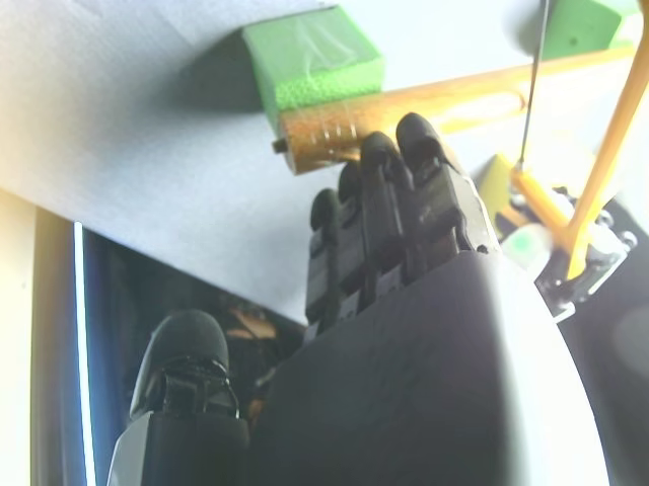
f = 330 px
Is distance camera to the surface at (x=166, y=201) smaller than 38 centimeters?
Yes.
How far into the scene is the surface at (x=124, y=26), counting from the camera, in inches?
6.5 inches.
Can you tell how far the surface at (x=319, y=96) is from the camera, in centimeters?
17.0 centimeters.
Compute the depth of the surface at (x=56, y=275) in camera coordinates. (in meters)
0.466 meters.
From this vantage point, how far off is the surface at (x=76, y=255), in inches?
20.4 inches.
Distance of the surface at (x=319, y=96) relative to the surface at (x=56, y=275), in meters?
0.508 meters.
